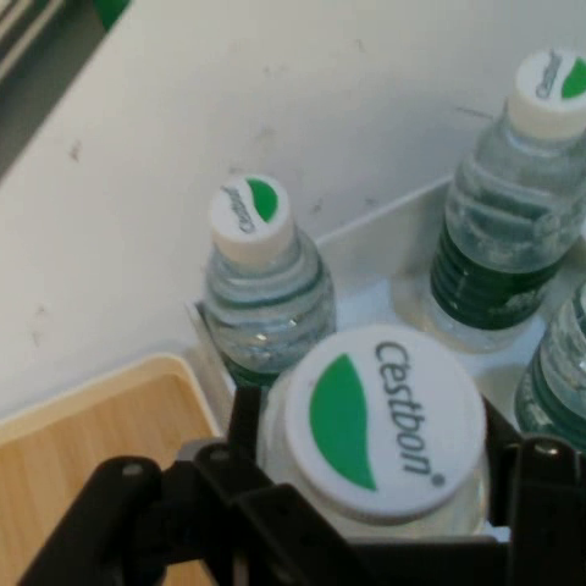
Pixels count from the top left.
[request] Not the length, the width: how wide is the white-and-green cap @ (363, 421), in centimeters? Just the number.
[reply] 4
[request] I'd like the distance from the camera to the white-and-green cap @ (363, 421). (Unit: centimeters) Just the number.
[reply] 15
